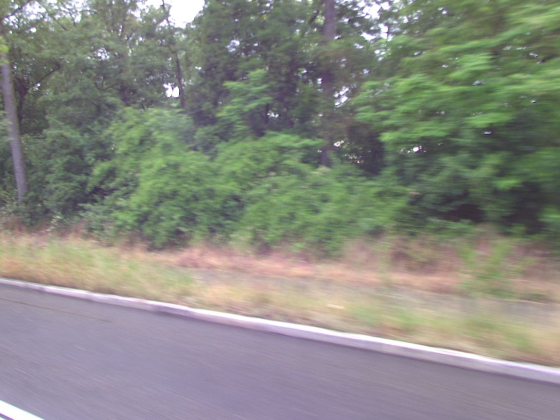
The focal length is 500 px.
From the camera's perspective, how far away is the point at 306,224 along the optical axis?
12.8m

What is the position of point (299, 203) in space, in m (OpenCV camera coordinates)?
(0.46, -0.18, 13.34)

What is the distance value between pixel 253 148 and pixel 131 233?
465 centimetres

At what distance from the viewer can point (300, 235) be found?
13041mm

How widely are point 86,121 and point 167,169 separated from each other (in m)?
8.43

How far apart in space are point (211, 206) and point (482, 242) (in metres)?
7.07

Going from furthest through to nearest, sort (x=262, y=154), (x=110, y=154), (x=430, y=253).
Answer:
(x=110, y=154)
(x=262, y=154)
(x=430, y=253)

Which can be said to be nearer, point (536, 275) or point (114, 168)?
point (536, 275)

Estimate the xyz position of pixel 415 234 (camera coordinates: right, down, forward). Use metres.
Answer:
(3.07, 0.54, 12.21)

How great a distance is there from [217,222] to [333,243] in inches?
145

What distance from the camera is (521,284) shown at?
31.2ft

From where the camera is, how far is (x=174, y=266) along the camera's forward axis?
12.3 m

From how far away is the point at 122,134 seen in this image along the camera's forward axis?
649 inches

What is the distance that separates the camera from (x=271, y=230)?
13.5 metres

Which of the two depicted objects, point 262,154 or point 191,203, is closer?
point 191,203

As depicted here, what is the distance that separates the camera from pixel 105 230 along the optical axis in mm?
15292

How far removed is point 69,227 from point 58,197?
167 centimetres

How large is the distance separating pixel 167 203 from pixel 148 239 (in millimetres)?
1277

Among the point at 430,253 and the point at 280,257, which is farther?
the point at 280,257

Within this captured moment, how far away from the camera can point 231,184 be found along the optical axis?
15.1 m

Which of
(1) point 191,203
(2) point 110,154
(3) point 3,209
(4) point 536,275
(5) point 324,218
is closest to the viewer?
(4) point 536,275

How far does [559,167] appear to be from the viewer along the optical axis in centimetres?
992

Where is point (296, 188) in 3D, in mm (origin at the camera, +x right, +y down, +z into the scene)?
(402, -580, 13581)
